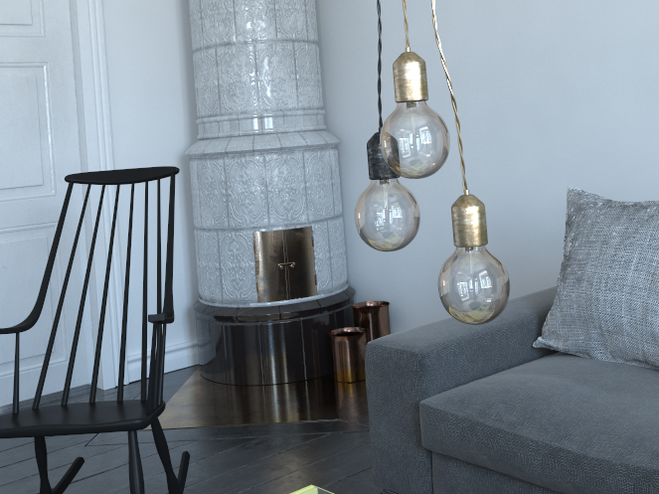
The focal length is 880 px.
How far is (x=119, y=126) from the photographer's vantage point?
161 inches

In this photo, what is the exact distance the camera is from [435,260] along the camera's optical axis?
12.7 feet

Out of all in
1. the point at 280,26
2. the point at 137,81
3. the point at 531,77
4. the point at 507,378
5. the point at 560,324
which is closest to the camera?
the point at 507,378

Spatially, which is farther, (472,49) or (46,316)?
(46,316)

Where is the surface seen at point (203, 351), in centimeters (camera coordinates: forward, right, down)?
(413, -57, 47)

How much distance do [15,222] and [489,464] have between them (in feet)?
8.22

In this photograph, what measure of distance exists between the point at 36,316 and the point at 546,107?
1.95m

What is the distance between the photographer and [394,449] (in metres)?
2.48

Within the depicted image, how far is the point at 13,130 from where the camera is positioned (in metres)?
3.83

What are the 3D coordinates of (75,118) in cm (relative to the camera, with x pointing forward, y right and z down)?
(400, -117, -59)

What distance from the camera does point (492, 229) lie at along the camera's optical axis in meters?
3.60

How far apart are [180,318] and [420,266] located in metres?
1.23

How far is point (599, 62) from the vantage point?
308cm

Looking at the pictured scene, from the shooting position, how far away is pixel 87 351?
412cm

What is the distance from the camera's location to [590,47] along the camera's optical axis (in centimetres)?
310

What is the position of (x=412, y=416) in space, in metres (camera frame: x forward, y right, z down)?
(2.40, 0.22, 0.44)

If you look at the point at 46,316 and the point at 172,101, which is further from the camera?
the point at 172,101

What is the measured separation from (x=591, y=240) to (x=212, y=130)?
79.0 inches

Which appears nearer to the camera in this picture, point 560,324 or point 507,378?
point 507,378

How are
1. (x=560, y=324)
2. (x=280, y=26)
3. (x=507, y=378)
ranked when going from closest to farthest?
1. (x=507, y=378)
2. (x=560, y=324)
3. (x=280, y=26)

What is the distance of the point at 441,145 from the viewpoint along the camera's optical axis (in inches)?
35.1

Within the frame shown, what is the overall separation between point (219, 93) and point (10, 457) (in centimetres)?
168

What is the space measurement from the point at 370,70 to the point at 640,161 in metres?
1.43
